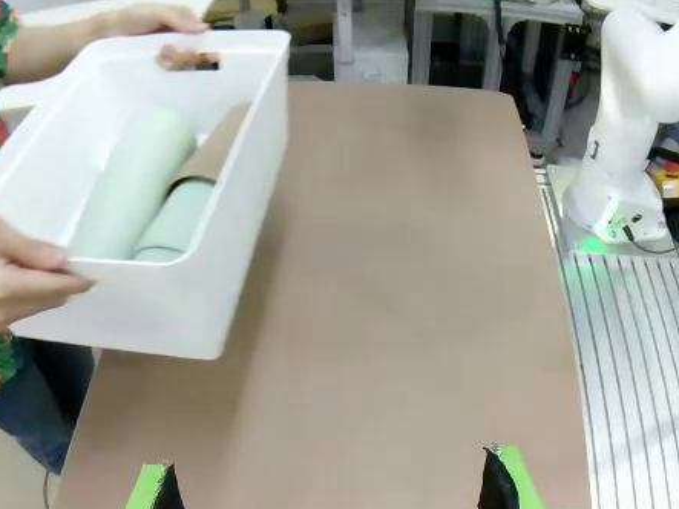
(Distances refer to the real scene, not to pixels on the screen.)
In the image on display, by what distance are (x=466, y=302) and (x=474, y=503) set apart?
0.27 m

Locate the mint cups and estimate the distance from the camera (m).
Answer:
[138,181], 0.568 m

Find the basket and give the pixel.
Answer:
(210, 256)

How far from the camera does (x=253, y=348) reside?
0.67 m

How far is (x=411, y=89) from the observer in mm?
1062

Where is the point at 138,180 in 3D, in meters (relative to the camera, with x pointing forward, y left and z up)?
(0.569, 0.214, 0.083)

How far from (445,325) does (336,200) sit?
10.60 inches

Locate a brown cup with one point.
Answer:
(210,152)

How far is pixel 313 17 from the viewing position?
2362 mm

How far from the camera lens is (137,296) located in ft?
1.40

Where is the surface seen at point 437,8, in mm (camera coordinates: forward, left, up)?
(1853, -362, 884)

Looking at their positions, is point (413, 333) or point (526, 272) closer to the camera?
point (413, 333)

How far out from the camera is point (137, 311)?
0.44 meters

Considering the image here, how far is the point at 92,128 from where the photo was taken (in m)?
0.65

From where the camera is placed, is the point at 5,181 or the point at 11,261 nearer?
the point at 11,261

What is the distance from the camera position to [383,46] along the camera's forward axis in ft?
6.79

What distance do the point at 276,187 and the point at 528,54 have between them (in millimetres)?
1914

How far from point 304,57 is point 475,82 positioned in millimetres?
772

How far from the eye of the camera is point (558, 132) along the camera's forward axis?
7.817 ft

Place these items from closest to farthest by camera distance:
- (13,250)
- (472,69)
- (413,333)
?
(13,250) → (413,333) → (472,69)
